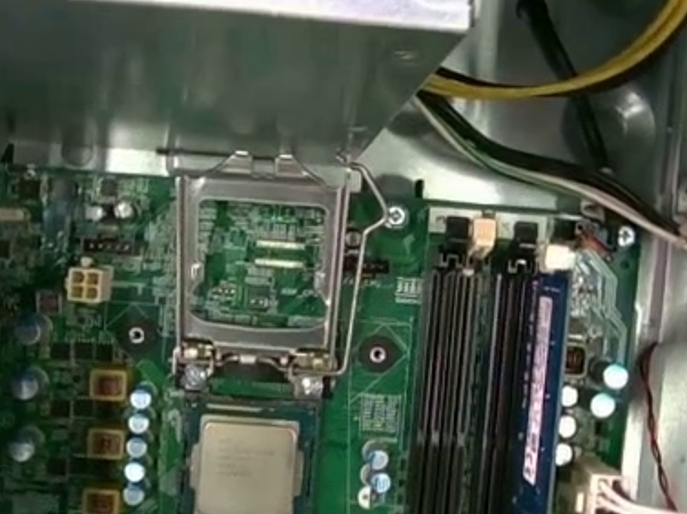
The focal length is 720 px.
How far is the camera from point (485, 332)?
0.229m

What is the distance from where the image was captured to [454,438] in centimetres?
22.5

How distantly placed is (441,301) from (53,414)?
127 mm

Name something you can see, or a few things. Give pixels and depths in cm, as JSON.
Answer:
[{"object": "cpu", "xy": [248, 469], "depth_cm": 22.0}]

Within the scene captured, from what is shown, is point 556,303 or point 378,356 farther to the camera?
point 378,356

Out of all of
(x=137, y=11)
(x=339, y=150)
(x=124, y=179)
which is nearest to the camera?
(x=137, y=11)

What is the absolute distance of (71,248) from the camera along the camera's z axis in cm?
22.0

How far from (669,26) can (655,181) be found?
0.084 metres

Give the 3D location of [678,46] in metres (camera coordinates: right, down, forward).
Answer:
(0.110, -0.069, 0.243)

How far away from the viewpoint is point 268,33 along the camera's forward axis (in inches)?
3.60

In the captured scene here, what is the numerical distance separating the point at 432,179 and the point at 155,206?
0.293 feet

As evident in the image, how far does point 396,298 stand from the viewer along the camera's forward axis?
0.752 feet

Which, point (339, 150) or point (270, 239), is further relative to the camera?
point (270, 239)

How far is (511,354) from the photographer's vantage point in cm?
22.6

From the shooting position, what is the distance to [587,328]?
23.4 centimetres

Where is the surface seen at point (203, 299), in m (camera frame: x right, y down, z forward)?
(-0.044, 0.014, 0.225)

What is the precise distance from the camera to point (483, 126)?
23.9 cm

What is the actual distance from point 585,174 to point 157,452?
160 mm
